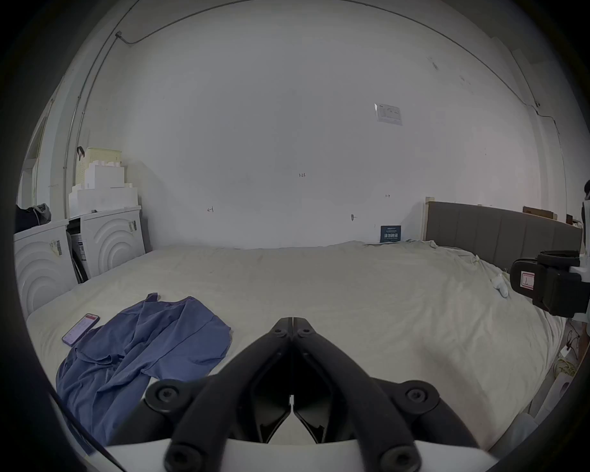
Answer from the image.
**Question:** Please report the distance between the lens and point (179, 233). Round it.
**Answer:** 120 centimeters or so.

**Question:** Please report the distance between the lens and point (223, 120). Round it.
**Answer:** 105 centimeters or so.

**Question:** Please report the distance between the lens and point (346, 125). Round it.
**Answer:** 107 centimeters or so.

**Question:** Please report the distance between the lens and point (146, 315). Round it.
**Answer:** 36 centimeters or so.

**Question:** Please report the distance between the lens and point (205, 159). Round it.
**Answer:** 110 centimeters or so.

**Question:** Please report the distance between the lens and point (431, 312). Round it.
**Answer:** 38 centimeters or so.

